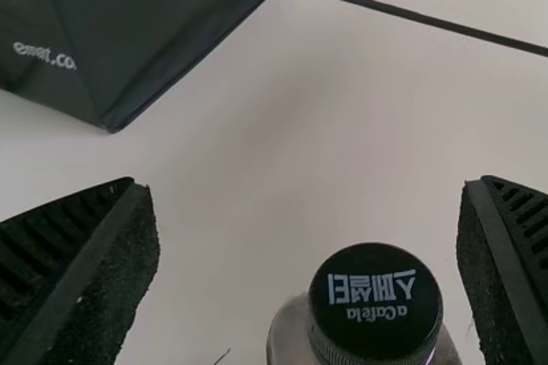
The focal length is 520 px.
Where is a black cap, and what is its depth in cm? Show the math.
Position in the image: (376, 301)
Endpoints: (312, 315), (441, 315)
Span in pixels = 441 - 312 = 129 px
Physical span: about 3.6 cm
Depth = focal length * physical span / span in pixels = 520 * 3.6 / 129 = 14.5 cm
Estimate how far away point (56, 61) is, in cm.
39.4
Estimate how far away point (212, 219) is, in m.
0.367
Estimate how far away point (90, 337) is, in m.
0.087
